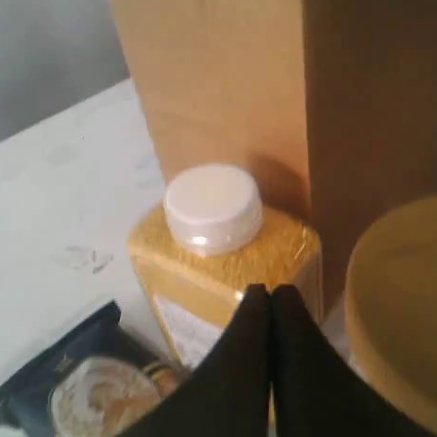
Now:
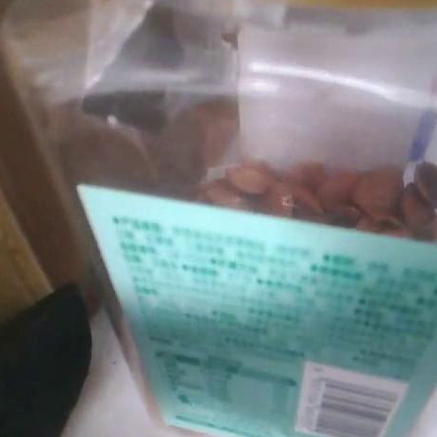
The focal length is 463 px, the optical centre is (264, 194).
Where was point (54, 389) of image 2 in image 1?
on the gripper
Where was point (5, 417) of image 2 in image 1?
on the gripper
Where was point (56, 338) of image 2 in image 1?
on the gripper
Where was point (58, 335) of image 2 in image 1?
on the gripper
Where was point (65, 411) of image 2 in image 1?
on the gripper
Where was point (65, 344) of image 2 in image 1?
on the gripper
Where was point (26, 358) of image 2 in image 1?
on the gripper
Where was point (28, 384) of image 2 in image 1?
on the gripper
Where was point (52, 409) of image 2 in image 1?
on the gripper
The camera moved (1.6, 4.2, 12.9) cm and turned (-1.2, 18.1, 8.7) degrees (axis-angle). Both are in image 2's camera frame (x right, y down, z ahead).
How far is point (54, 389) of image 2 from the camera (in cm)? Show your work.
Same point in image 1: it moves with the camera, so can't triangulate
Depth by eye ≈ 9.9 cm
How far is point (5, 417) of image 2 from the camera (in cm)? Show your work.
Same point in image 1: it moves with the camera, so can't triangulate
Depth by eye ≈ 8.2 cm
